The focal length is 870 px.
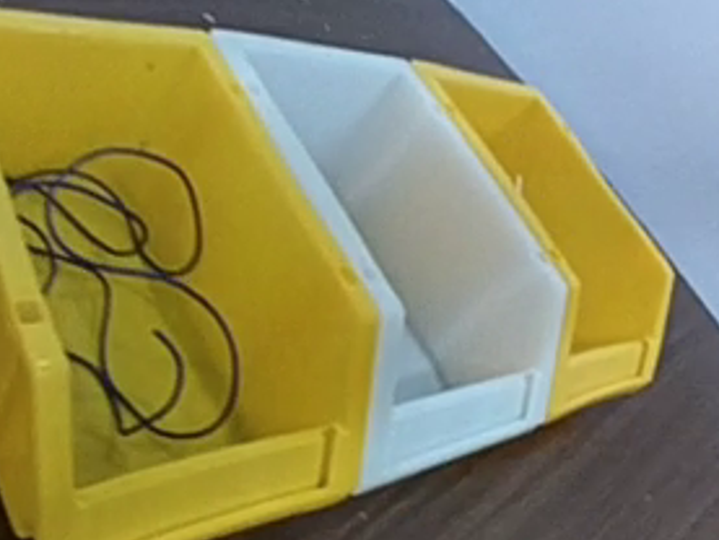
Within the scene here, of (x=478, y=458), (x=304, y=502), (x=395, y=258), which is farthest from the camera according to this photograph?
(x=395, y=258)

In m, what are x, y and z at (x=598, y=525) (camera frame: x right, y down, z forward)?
(0.119, 0.126, 0.410)

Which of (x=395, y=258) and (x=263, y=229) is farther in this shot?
(x=395, y=258)

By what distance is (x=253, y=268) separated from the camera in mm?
310

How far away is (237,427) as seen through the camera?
1.040 feet

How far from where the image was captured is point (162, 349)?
0.321 m

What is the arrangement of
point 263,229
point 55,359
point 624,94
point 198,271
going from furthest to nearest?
1. point 624,94
2. point 198,271
3. point 263,229
4. point 55,359

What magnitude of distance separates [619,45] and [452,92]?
0.358m

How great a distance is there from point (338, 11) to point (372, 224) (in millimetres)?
246

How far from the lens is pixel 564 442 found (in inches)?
17.16

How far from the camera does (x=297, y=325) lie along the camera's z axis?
29.7cm

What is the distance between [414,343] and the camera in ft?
1.357

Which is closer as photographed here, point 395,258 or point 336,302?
point 336,302

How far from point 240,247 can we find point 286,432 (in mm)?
68

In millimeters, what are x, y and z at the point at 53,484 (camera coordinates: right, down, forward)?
(-76, 52, 203)

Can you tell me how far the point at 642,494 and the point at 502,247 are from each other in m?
0.175

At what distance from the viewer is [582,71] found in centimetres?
76.8

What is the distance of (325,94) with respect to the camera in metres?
0.398

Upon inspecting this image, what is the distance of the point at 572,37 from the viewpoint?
768 mm

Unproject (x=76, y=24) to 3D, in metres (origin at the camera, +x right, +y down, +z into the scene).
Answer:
(-0.099, -0.088, 0.290)

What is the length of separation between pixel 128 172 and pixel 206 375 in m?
0.095

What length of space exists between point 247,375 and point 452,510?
0.364ft

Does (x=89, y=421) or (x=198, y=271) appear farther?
(x=198, y=271)
